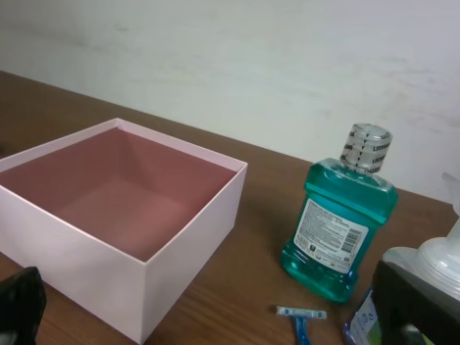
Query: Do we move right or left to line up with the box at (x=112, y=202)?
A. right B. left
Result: B. left
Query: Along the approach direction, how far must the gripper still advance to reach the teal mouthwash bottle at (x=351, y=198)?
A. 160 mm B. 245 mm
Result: A. 160 mm
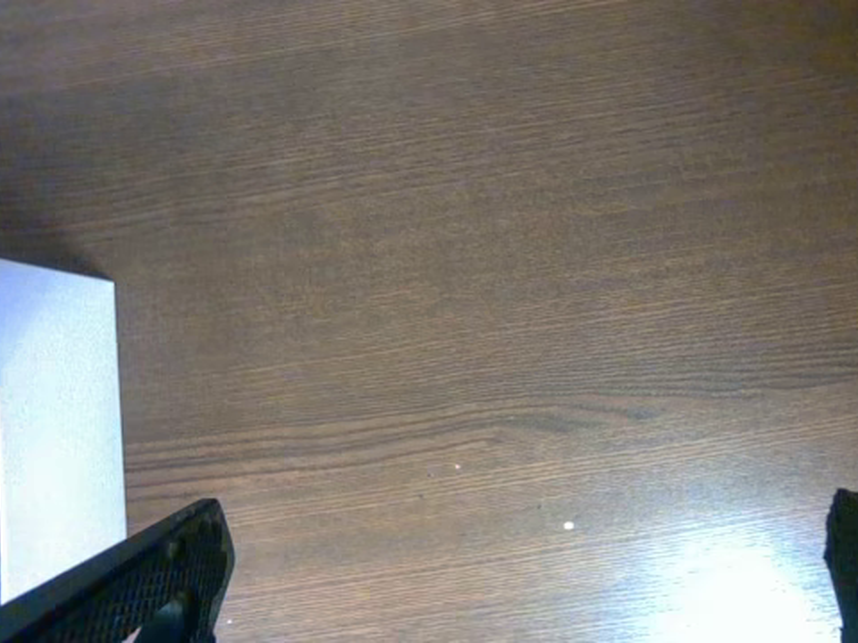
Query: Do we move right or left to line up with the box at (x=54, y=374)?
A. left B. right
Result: A. left
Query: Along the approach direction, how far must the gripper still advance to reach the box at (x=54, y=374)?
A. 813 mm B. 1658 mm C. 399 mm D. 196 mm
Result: D. 196 mm
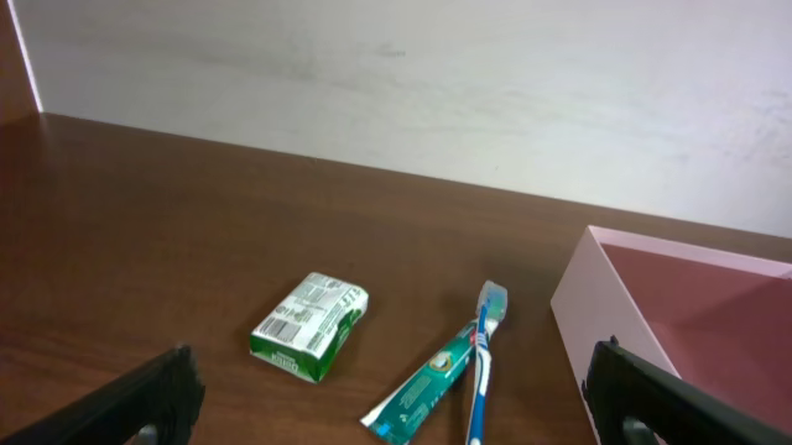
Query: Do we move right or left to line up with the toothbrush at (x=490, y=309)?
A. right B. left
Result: A. right
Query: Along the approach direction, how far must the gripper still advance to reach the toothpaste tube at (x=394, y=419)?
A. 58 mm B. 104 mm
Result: B. 104 mm
